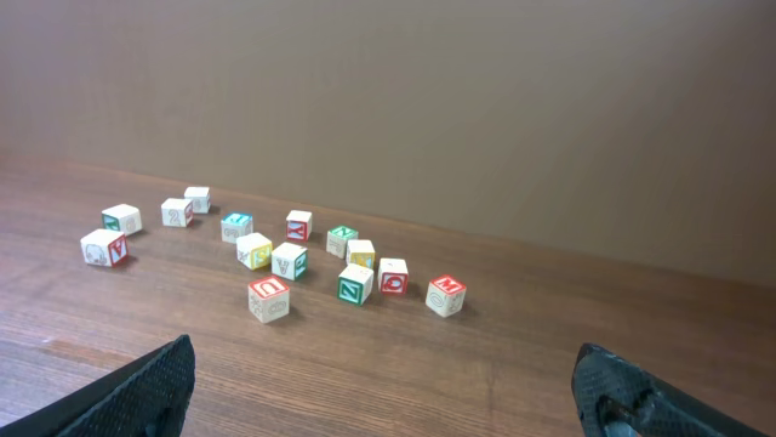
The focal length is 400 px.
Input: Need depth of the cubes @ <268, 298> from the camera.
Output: The camera is 0.376 metres from the cubes @ <268, 298>.
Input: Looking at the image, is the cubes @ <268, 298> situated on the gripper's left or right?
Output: That's left.
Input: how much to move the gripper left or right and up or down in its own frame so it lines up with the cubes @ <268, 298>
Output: The sideways and vertical offset from the gripper's axis to the cubes @ <268, 298> is 0.112 metres left and 0.155 metres down.
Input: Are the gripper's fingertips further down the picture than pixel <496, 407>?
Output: No.
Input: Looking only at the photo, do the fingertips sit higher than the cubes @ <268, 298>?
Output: No.
